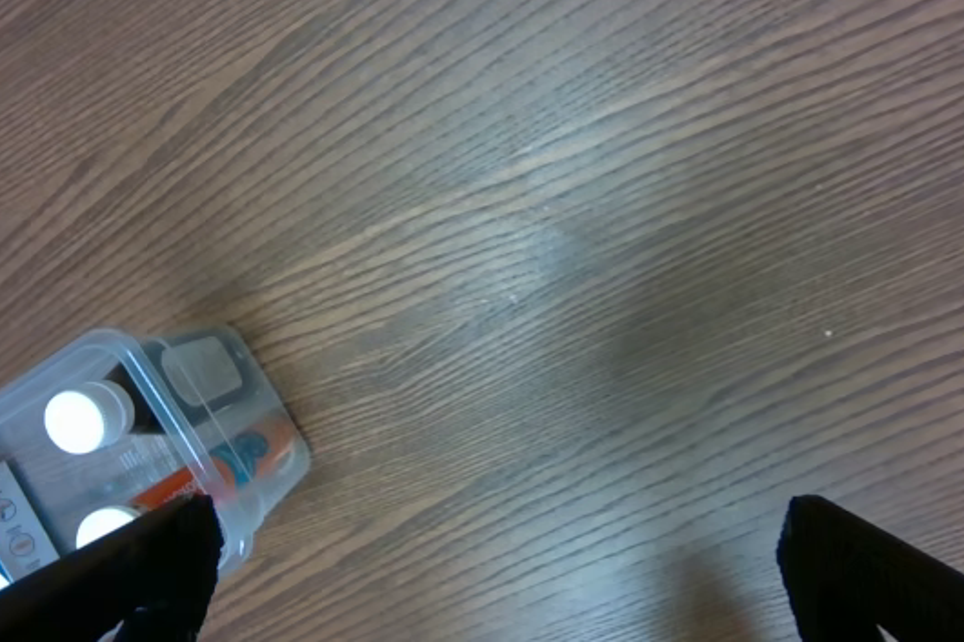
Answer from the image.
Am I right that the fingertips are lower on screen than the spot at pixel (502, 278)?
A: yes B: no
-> A
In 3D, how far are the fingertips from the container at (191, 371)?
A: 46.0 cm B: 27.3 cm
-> B
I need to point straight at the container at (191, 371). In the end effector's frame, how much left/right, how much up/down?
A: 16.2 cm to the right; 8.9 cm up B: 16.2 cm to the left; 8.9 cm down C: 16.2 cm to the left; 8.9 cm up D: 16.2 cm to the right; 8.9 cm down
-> B
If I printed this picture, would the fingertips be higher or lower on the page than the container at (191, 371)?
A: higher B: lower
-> B
